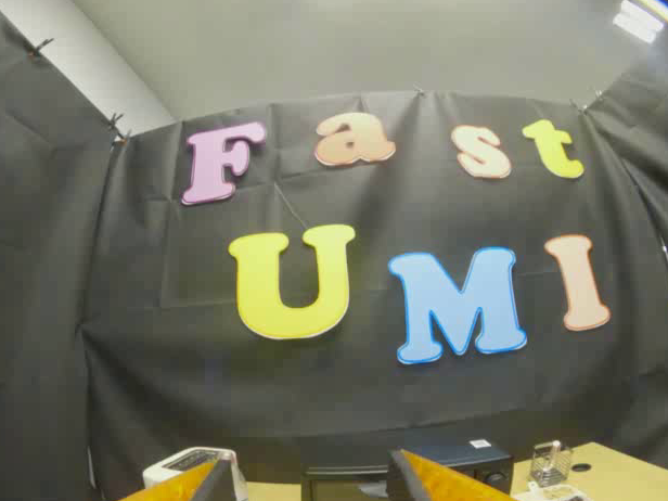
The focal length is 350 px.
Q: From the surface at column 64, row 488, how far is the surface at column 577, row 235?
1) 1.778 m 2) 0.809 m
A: 1
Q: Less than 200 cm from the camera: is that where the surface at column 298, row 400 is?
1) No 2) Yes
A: 2
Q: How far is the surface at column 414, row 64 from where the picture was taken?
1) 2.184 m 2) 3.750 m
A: 1
